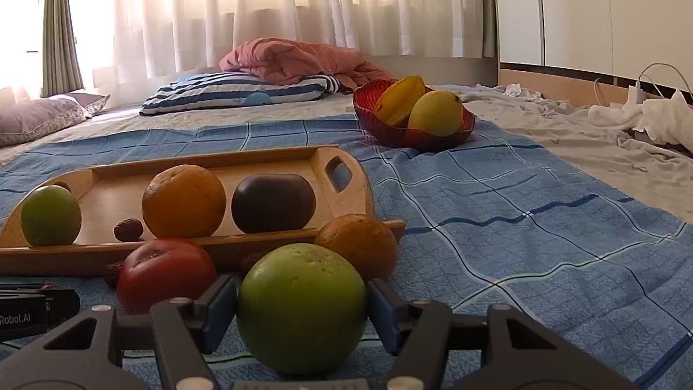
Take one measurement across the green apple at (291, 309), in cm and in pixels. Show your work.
Real span ≈ 4.7 cm
Opposite edges: (237, 309), (366, 309)
Span in pixels = 366 - 237 = 129 px
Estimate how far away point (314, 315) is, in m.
0.12
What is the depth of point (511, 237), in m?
0.26
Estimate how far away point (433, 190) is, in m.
0.36
